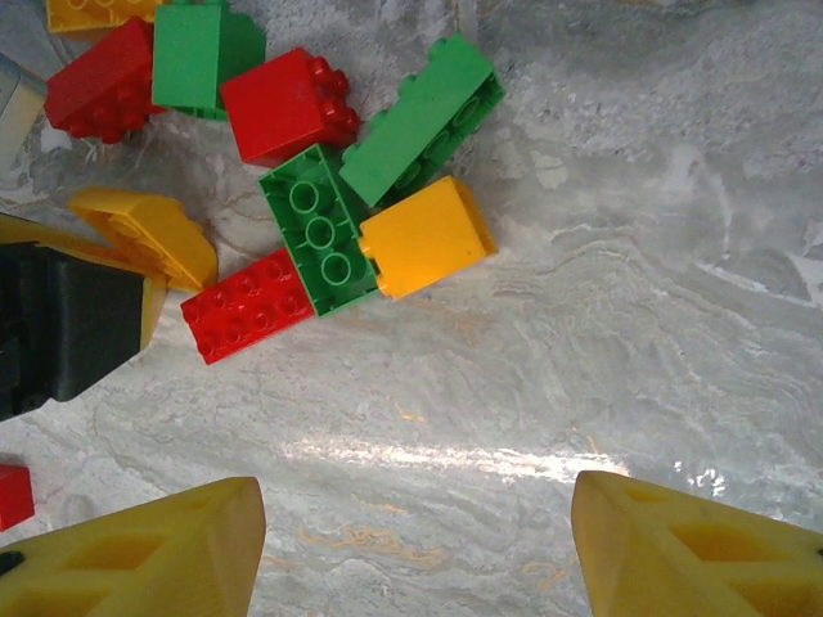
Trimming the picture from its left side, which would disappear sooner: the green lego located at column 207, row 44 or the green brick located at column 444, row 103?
the green lego
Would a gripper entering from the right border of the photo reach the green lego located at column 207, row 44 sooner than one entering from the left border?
no
